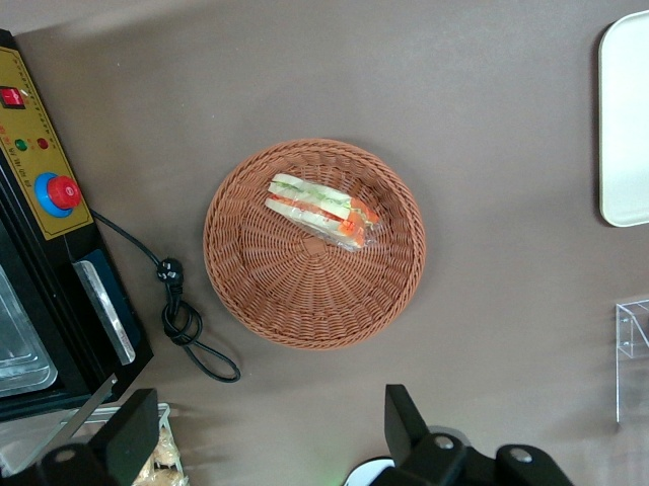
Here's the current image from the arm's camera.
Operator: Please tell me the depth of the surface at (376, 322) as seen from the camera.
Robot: About 21.2 in
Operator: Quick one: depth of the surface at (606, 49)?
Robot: About 19.1 in
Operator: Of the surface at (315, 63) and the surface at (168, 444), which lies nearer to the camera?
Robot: The surface at (315, 63)
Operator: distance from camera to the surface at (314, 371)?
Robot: About 24.7 in
